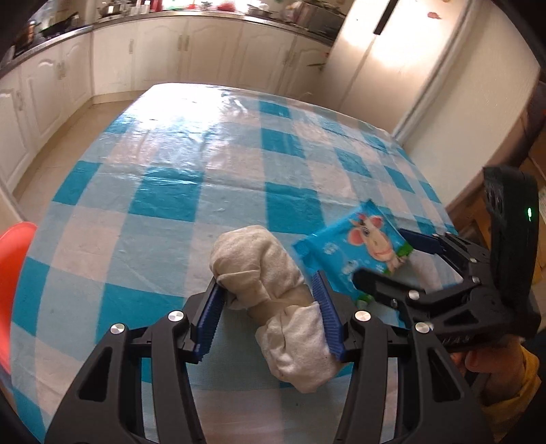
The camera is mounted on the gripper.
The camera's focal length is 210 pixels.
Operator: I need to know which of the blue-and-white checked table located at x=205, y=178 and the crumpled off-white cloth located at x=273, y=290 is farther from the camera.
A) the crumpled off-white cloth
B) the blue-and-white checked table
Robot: B
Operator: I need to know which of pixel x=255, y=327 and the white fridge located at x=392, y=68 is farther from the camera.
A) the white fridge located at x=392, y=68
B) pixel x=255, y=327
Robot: A
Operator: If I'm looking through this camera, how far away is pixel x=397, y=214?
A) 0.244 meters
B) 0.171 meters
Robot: A
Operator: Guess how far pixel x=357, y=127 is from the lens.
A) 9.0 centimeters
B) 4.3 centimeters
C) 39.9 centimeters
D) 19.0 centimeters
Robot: C
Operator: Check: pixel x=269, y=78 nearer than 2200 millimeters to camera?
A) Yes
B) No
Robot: A
